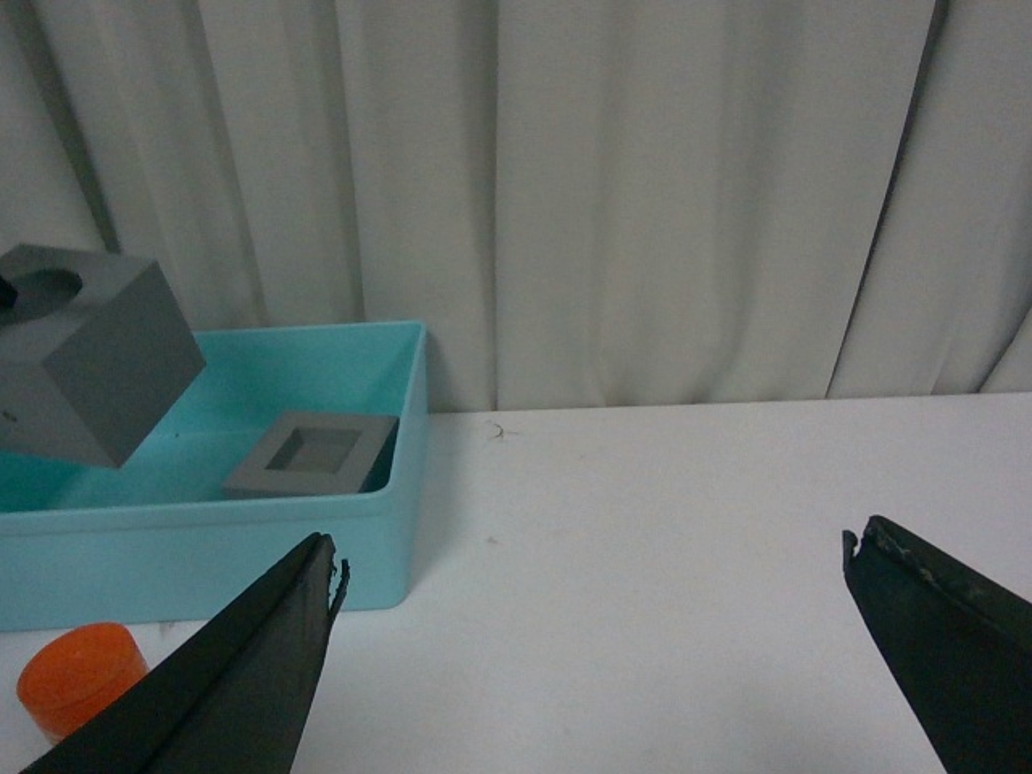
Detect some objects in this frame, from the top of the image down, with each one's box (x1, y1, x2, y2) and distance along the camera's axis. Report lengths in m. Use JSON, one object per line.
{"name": "white curtain", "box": [0, 0, 1032, 410], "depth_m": 0.498}
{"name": "gray square block", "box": [223, 411, 398, 498], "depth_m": 0.447}
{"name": "orange cylinder", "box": [16, 622, 148, 743], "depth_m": 0.292}

